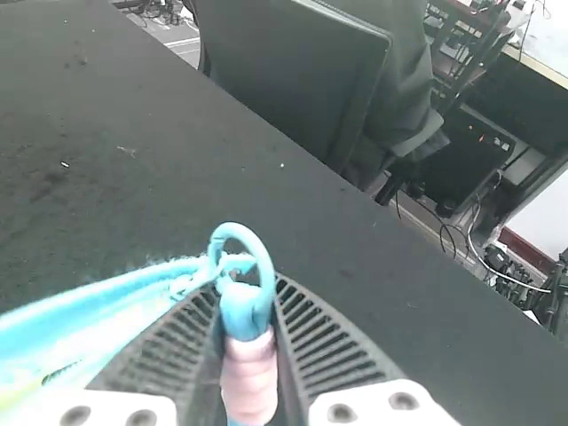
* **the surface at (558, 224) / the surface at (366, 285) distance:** 126.3 centimeters
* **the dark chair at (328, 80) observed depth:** 63.3 centimeters
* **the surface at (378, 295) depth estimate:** 41.2 centimeters
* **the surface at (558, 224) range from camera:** 135.2 centimeters
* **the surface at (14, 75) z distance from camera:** 47.6 centimeters
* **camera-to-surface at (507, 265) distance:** 128.1 centimeters
